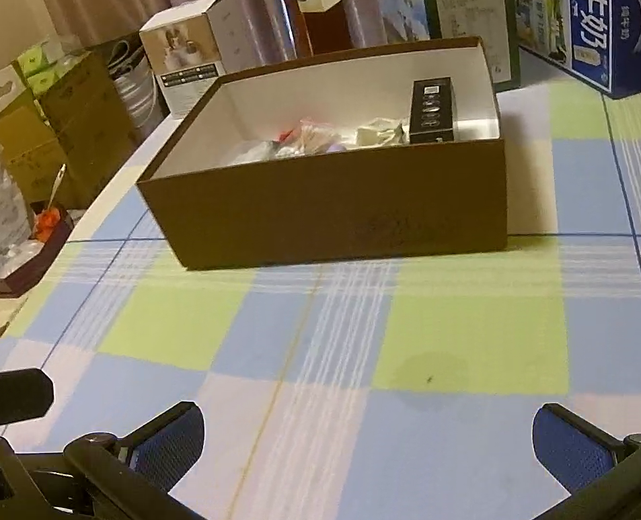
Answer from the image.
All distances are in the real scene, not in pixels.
What's the spatial distance between point (x=333, y=30) and point (x=619, y=426)? Roughly is fine. Use a full sentence.
The segment joining point (x=333, y=30) and point (x=619, y=426) has a length of 65 centimeters.
Of point (x=86, y=108) and point (x=333, y=30), which lies nearer to the camera? Use a full sentence.
Depth-wise, of point (x=86, y=108) and point (x=333, y=30), the nearer is point (x=333, y=30).
Of point (x=619, y=426) and point (x=481, y=256), which sits deeper in the scene? Use a full sentence.
Given point (x=619, y=426) and point (x=481, y=256), the farther one from the lens is point (x=481, y=256).
Estimate the camera's range to point (x=99, y=304). Roughly is fine. Use a full sentence.
Looking through the camera, point (x=99, y=304) is about 54 centimeters away.
How far away from the viewer does point (x=409, y=353) sit? Roughly is fine. Use a full sentence.
The distance from the camera to point (x=409, y=353) is 38 centimeters.
How far is point (x=527, y=333) from where the picture was taken? Roughly is fine. Use a full sentence.
In this image, the depth of point (x=527, y=333) is roughly 36 centimeters.
